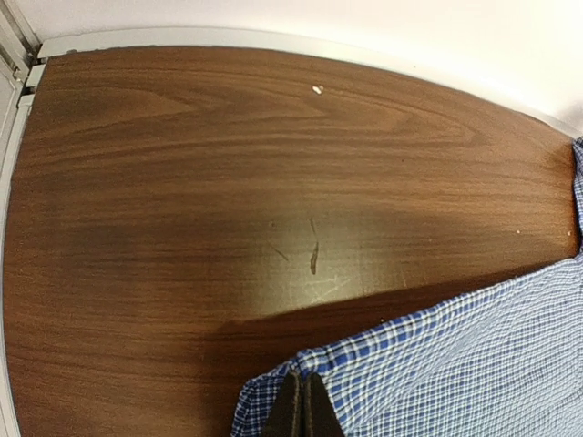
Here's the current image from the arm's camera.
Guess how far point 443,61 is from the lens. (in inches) 9.4 in
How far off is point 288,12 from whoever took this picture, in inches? 7.6 in
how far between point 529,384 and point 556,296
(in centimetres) 8.9 cm
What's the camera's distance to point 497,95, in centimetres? 26.1 cm
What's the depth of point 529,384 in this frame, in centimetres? 18.7 cm
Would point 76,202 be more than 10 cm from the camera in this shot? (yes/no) Yes
